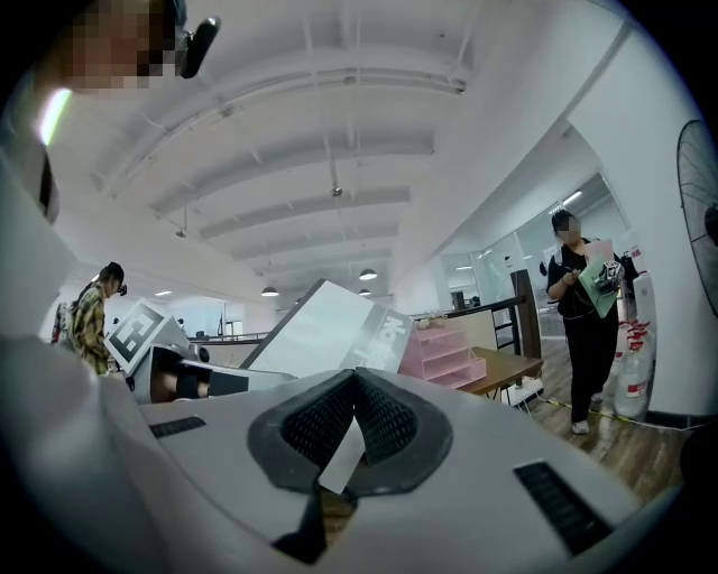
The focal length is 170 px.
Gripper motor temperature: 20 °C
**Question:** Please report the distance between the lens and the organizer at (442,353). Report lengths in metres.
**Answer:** 0.62 metres

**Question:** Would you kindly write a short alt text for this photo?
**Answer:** Fisheye view from a gripper in a bright indoor workspace with people nearby.

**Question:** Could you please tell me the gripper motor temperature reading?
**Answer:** 20 °C

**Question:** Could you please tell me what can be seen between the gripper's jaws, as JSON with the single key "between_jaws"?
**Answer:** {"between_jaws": "a white strip-like shape"}

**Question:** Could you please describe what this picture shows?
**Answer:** A wide-angle view over a gripper with dark textured jaws shows a white-ceilinged room with a white box, a pink organizer, a large fan and several people.

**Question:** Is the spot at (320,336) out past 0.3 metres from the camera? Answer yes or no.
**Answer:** no

